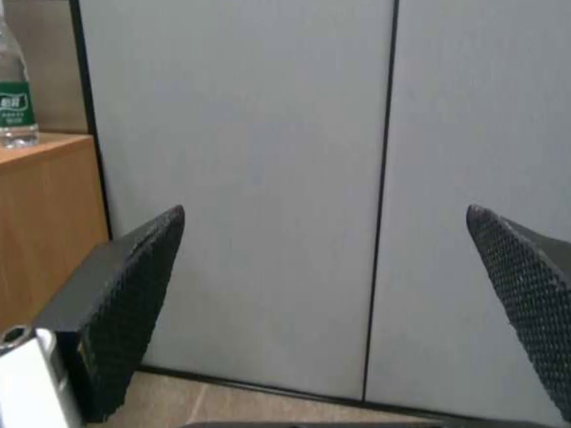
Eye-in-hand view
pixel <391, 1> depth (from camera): 45 centimetres
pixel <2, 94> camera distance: 51 centimetres
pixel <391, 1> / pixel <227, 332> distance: 56 centimetres
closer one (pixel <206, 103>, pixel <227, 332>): pixel <206, 103>
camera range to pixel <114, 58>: 56 centimetres
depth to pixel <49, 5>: 56 centimetres
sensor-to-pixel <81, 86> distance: 61 centimetres
